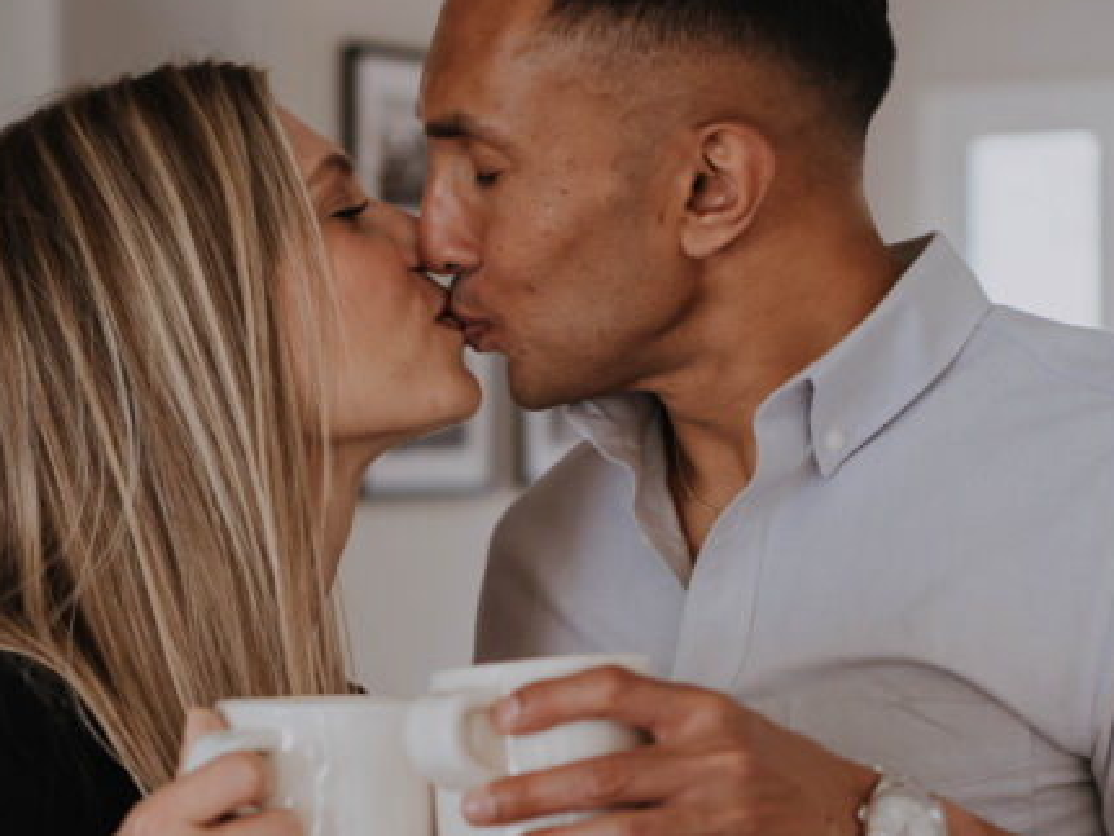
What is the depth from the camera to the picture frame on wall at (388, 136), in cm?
553.5
